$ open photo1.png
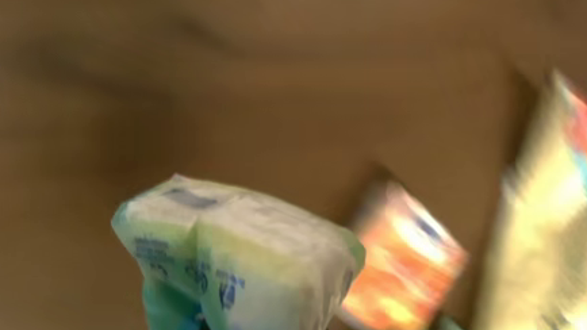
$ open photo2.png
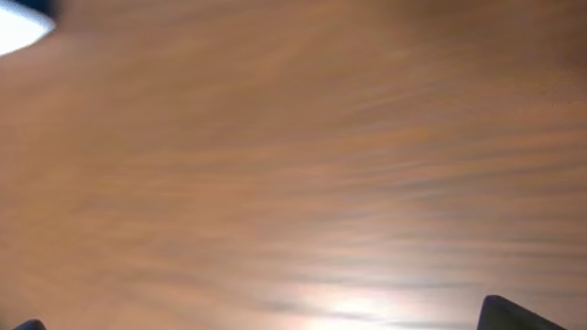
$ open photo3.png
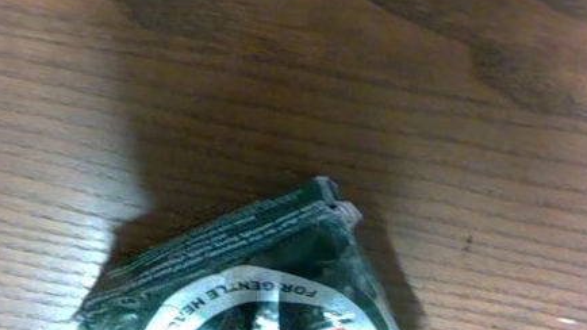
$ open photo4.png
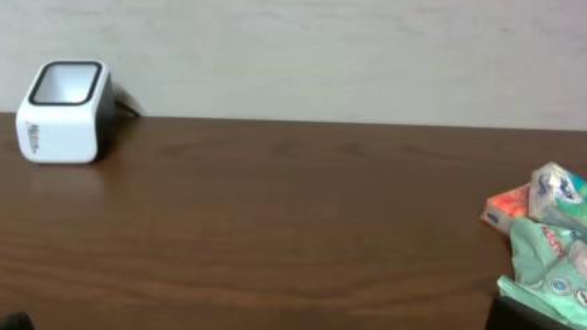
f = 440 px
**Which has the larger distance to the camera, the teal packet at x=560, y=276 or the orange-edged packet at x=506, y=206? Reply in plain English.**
Between the teal packet at x=560, y=276 and the orange-edged packet at x=506, y=206, the one lying at greater depth is the orange-edged packet.

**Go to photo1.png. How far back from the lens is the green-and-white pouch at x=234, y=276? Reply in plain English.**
The green-and-white pouch at x=234, y=276 sits 7.6 centimetres from the camera.

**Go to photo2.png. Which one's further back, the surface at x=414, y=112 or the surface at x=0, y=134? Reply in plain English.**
Comparing the surface at x=0, y=134 and the surface at x=414, y=112, the more distant object is the surface at x=0, y=134.

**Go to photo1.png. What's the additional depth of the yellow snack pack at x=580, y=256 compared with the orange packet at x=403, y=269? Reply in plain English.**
From the viewpoint, the yellow snack pack at x=580, y=256 is farther than the orange packet at x=403, y=269 by approximately 4.1 centimetres.

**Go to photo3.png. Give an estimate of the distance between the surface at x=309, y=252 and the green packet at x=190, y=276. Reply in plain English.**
In the real scene, the surface at x=309, y=252 and the green packet at x=190, y=276 are separated by 2.6 centimetres, point to point.

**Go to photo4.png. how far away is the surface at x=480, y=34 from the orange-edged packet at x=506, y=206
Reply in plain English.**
Measured point to point, the orange-edged packet at x=506, y=206 and the surface at x=480, y=34 are 25.9 centimetres apart.

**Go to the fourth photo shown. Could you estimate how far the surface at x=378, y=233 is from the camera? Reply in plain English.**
By my estimate, the surface at x=378, y=233 is 39.4 centimetres from the camera.

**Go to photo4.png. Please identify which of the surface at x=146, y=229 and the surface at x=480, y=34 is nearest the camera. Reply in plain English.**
The surface at x=146, y=229 and the surface at x=480, y=34 differ in depth, and the closer of them is the surface at x=146, y=229.

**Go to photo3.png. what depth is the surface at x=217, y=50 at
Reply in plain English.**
The surface at x=217, y=50 has a depth from the camera of 10.2 centimetres.

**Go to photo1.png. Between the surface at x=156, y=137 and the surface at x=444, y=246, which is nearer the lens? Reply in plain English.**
Of the surface at x=444, y=246 and the surface at x=156, y=137, nearest the camera position is the surface at x=156, y=137.

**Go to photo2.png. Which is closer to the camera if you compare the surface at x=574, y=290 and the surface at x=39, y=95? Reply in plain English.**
Between the surface at x=574, y=290 and the surface at x=39, y=95, the one that comes first in depth is the surface at x=574, y=290.

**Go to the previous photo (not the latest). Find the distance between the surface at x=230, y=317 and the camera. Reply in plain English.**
Measured from the camera, the surface at x=230, y=317 is 8.9 centimetres away.

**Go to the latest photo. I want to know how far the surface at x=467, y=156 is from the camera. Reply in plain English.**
Seen from the camera, the surface at x=467, y=156 lies at a depth of 53.9 centimetres.

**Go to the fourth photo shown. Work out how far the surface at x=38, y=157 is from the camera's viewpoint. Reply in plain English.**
The scene depth at the surface at x=38, y=157 is 46.3 centimetres.

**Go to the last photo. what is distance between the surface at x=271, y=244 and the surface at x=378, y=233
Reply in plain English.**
The straight-line distance between the surface at x=271, y=244 and the surface at x=378, y=233 is 9.6 centimetres.

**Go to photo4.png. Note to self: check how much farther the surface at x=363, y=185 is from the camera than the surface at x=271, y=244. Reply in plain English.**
Taking the surface at x=271, y=244 as the reference, the surface at x=363, y=185 is farther away by 9.3 centimetres.

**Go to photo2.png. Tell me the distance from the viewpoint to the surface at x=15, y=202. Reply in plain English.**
Along the camera's viewing axis, the surface at x=15, y=202 is 30.7 centimetres out.

